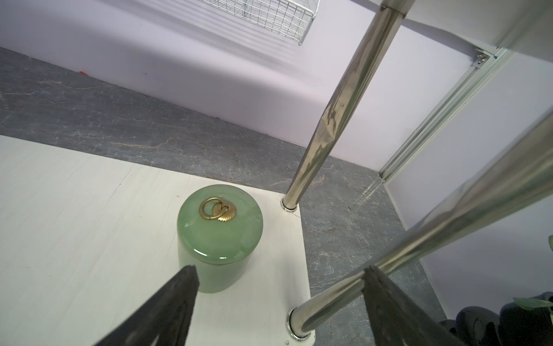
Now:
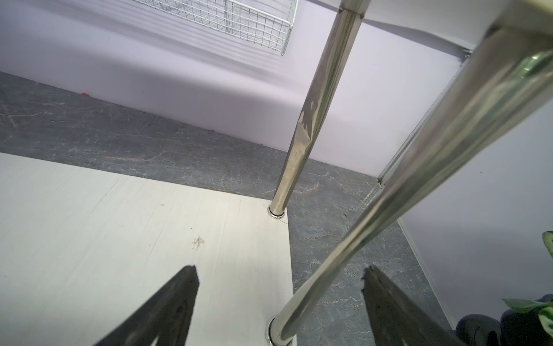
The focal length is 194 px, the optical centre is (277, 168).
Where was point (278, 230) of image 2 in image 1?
[291, 224]
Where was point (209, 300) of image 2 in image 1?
[231, 292]
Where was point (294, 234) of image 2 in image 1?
[302, 226]
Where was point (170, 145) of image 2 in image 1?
[176, 132]
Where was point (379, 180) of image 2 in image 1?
[380, 174]
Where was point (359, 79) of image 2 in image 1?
hidden
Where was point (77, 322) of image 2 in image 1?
[105, 313]
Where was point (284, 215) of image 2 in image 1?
[297, 209]
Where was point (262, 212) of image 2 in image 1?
[275, 205]
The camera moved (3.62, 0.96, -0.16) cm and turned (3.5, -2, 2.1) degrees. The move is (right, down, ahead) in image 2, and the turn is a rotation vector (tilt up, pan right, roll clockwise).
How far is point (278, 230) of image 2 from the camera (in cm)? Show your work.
Match in image 1: (291, 224)
Lens distortion: small
Corrected for the turn = (291, 224) rotated by (-3.5, 2, -2.1) degrees = (300, 237)
Shift in x = 300 - 278 = 22 px
Pixels from centre = 300 - 277 = 23 px
Depth = (focal length × move right - pixels from centre × move ahead) / shift = (194 × 3.62 - 23 × (-0.16)) / 22 = (702.28 - (-3.68)) / 22 = 705.96 / 22 = 32.1 cm
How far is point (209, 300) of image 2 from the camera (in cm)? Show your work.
Match in image 1: (231, 292)
Lens distortion: small, but non-square pixels can throw off triangulation
Depth ≈ 21.9 cm
